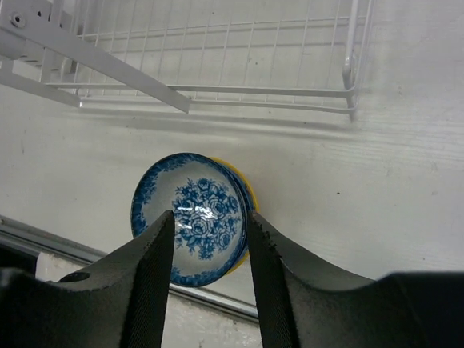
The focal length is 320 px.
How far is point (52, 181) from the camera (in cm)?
47.9
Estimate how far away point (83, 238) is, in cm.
44.4
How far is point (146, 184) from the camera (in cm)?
30.4
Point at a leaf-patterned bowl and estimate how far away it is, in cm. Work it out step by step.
Pixel: (189, 184)
Endpoints: (152, 166), (232, 266)
Span in the image = sqrt((232 - 152)**2 + (266 - 166)**2) = 128 px
Actual span ~ 11.7 cm
Depth = focal length * actual span / span in the image = 320 * 11.7 / 128 = 29.2 cm
